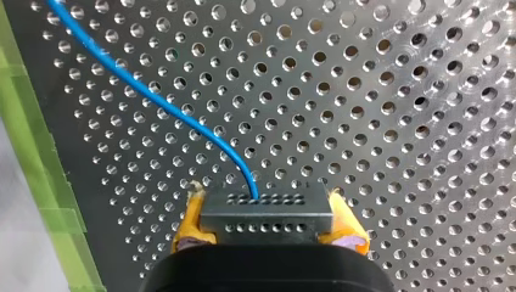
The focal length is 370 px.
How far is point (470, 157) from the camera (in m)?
0.249
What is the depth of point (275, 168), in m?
0.278
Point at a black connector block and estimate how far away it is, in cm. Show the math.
Position in the image: (265, 206)
Opposite edges: (201, 213), (331, 213)
Size in the image = 331 - 201 = 130 px
Actual size: about 3.9 cm
Depth = focal length * actual size / size in the image = 370 * 3.9 / 130 = 11.1 cm
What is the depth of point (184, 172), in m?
0.294
